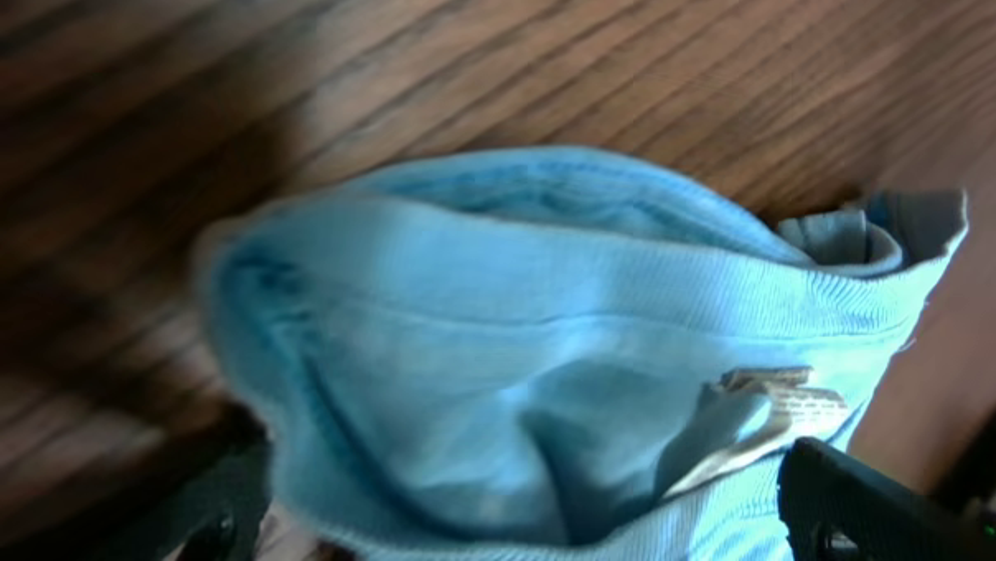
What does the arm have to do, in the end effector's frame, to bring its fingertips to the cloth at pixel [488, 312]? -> 0.006 m left / 0.026 m up / 0.006 m forward
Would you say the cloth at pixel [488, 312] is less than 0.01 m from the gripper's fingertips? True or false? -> false
